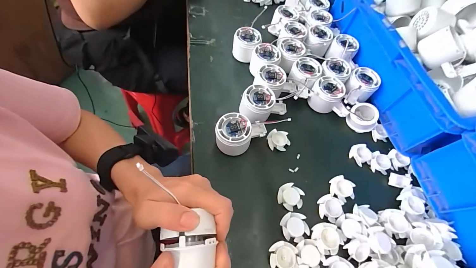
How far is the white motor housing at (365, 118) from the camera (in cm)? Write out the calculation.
Edges: (345, 117), (379, 117)
Real size ~ 6.5 cm
Apparent size = 379 - 345 = 34 px
Focal length ~ 220 px
Depth = focal length * real size / apparent size = 220 * 6.5 / 34 = 42.1 cm
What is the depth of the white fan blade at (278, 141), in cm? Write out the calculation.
Edges: (267, 140), (289, 140)
Real size ~ 4.0 cm
Apparent size = 289 - 267 = 22 px
Depth = focal length * real size / apparent size = 220 * 4.0 / 22 = 40.0 cm
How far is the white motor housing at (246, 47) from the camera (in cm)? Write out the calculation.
Edges: (247, 26), (247, 63)
Real size ~ 7.9 cm
Apparent size = 63 - 26 = 37 px
Depth = focal length * real size / apparent size = 220 * 7.9 / 37 = 47.0 cm
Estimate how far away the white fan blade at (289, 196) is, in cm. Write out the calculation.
Edges: (291, 182), (291, 211)
Real size ~ 4.6 cm
Apparent size = 211 - 182 = 29 px
Depth = focal length * real size / apparent size = 220 * 4.6 / 29 = 34.9 cm
